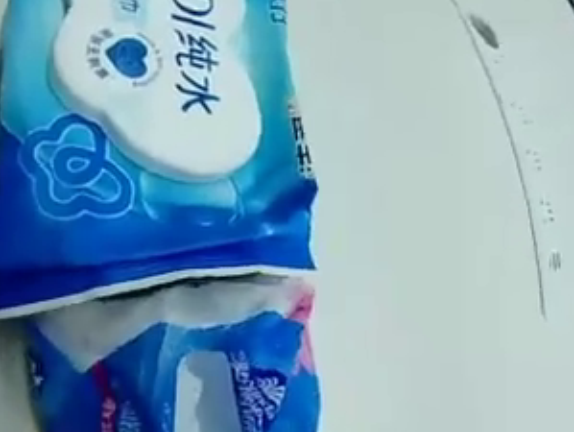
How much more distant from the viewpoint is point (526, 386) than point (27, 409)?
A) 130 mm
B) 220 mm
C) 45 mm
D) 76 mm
A

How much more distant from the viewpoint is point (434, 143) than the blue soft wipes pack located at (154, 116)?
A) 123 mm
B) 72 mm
A

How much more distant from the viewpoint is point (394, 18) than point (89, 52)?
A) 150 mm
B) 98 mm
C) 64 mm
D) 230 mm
A

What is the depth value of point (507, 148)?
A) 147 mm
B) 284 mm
B

